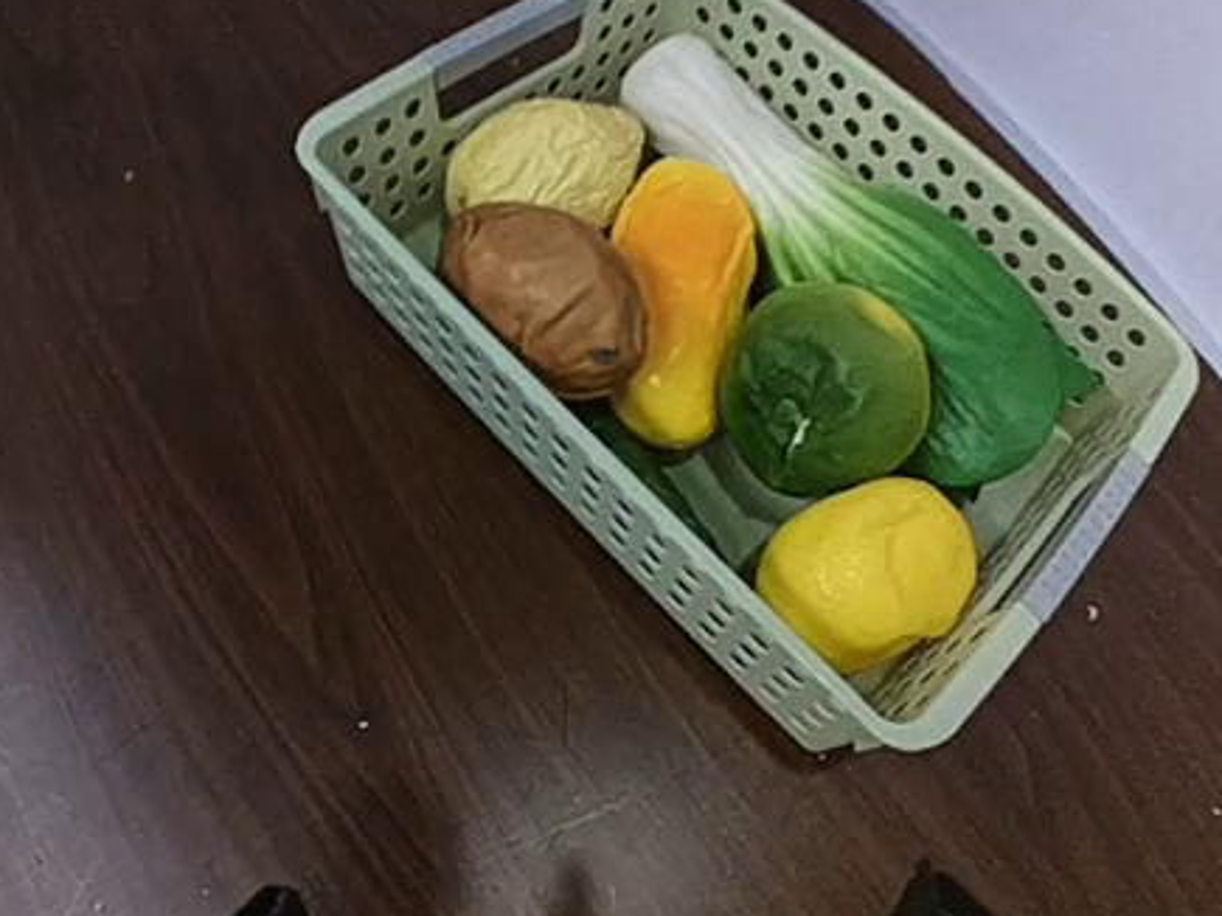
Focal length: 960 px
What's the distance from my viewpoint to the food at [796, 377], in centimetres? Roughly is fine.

In this image, the depth of the food at [796, 377] is roughly 30 cm.

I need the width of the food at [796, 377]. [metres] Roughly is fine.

The breadth of the food at [796, 377] is about 0.07 m.

